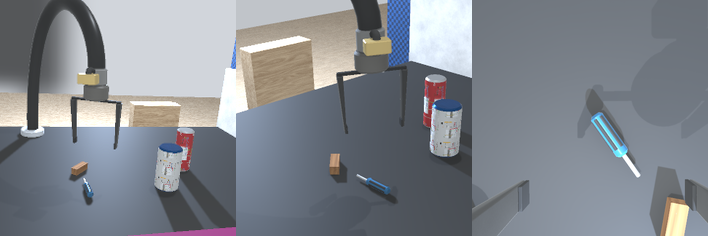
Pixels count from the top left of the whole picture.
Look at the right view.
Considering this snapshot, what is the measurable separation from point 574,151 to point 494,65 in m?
0.144

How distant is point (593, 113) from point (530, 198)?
0.129 m

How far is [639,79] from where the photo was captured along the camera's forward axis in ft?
0.935

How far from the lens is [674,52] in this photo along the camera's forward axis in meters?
0.281

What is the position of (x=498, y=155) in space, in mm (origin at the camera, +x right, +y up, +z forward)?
(-112, -46, 301)

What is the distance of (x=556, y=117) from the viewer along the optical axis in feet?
0.966

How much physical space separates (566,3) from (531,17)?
1.78 inches

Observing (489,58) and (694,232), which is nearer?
(694,232)

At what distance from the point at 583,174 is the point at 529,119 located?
0.094 m

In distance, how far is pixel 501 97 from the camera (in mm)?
301

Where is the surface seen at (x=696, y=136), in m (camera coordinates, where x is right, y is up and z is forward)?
(0.127, -0.022, 0.278)

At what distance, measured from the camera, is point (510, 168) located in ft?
0.984

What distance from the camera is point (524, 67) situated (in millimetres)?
299

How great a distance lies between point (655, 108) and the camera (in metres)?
0.283

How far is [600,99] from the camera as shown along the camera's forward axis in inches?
11.39

